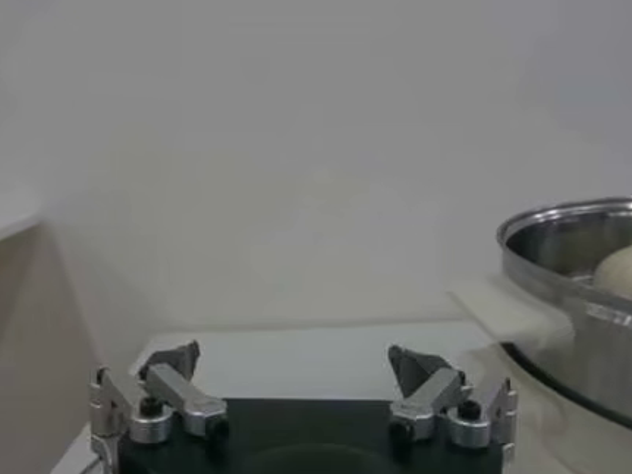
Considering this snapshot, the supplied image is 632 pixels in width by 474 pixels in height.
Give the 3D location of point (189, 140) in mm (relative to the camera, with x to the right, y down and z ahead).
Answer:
(-187, -142, 697)

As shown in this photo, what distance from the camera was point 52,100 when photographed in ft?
2.260

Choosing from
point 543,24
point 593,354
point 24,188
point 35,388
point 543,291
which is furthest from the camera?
point 35,388

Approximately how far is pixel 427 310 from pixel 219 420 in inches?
24.84

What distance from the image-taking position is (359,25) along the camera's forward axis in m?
0.659

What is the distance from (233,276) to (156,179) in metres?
0.189

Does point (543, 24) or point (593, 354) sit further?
point (543, 24)

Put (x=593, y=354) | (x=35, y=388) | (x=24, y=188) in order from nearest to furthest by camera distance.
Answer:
(x=593, y=354), (x=24, y=188), (x=35, y=388)

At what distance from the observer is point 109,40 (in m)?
0.668

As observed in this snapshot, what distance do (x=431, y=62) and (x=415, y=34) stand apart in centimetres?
4.3

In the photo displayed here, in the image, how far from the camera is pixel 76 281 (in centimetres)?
75.1

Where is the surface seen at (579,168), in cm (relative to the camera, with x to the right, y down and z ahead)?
(36.5, -9.6, 69.8)

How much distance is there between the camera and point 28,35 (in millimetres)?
669

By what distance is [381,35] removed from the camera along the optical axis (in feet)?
2.171

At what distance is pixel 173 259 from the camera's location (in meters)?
0.738

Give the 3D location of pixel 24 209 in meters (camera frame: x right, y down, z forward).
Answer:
(-0.464, -0.044, 0.727)

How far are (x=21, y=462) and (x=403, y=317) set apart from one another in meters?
0.739

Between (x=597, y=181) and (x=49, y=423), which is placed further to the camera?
(x=49, y=423)

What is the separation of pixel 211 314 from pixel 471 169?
44.5 cm

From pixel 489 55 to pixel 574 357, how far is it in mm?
502

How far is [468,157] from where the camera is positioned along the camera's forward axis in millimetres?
697

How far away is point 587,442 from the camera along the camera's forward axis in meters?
0.285

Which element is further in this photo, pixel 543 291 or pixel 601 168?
pixel 601 168
